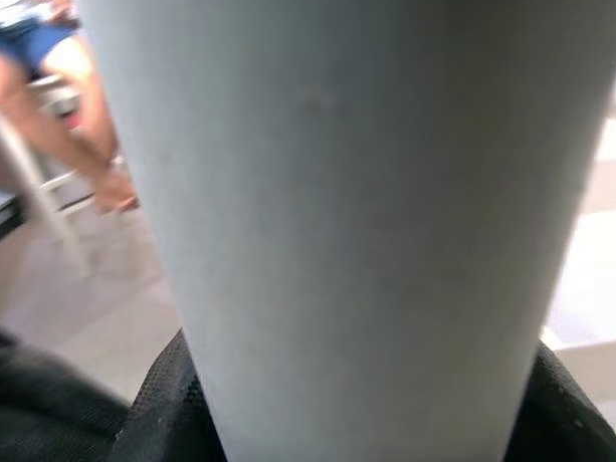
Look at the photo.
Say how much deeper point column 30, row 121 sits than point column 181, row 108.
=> 95.6 centimetres
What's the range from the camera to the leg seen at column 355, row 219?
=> 4.4 centimetres
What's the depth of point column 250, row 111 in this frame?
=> 4.1 centimetres
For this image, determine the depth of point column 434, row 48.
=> 3.8 centimetres
